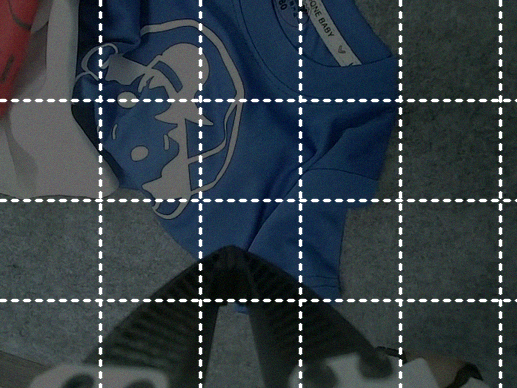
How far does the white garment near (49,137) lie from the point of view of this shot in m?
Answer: The white garment near (49,137) sits about 0.225 m away.
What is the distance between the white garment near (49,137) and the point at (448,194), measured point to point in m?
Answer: About 0.250 m.
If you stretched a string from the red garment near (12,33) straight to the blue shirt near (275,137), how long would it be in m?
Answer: 0.152 m or so.
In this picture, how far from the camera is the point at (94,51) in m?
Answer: Estimated at 0.221 m.
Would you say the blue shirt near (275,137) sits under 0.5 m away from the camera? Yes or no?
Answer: yes
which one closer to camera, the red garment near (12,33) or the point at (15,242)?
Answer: Going with the red garment near (12,33).
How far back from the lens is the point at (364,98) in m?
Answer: Roughly 0.219 m from the viewpoint.
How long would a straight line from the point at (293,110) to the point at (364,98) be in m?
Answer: The distance is about 0.043 m.
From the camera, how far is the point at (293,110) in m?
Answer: It's about 0.231 m away.
